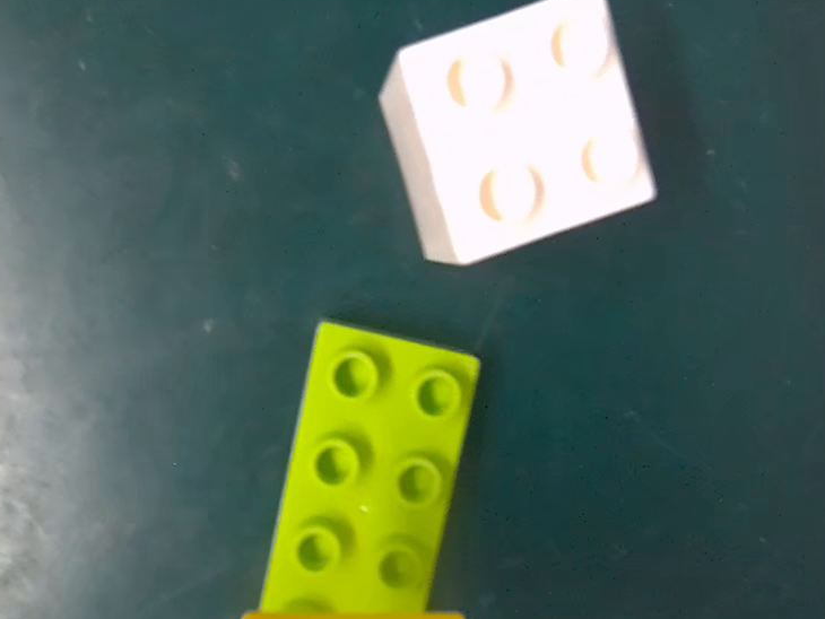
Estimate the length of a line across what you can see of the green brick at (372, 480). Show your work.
Real size: about 3.1 cm
Edge pixels: (290, 464), (450, 497)
Apparent size = sqrt((450 - 290)^2 + (497 - 464)^2) = 163 px
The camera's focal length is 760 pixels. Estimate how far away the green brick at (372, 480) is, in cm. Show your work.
Depth = focal length * real size / apparent size = 760 * 3.1 / 163 = 14.5 cm
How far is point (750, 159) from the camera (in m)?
0.161
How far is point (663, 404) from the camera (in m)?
0.163
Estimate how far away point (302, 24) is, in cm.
15.4
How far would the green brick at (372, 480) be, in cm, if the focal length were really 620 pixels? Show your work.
Depth = focal length * real size / apparent size = 620 * 3.1 / 163 = 11.8 cm
